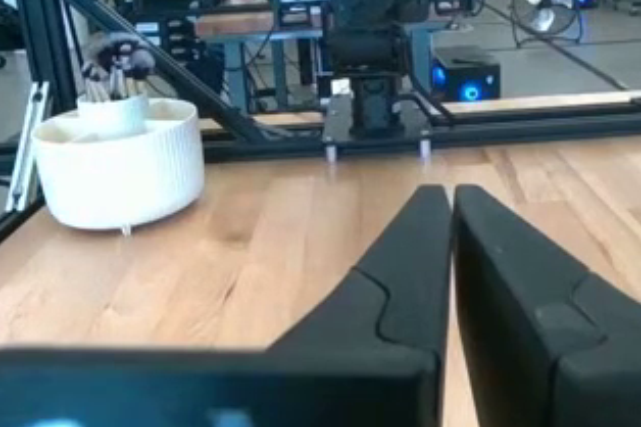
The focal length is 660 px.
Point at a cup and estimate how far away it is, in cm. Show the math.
Pixel: (121, 164)
Edges: (38, 175), (202, 155)
Size in the image = sqrt((202 - 38)^2 + (175 - 155)^2) = 165 px
Real size ≈ 14.2 cm
Depth = focal length * real size / size in the image = 660 * 14.2 / 165 = 56.8 cm
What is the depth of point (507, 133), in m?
0.775
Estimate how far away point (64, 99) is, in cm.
72.4
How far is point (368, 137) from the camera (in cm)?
75.8
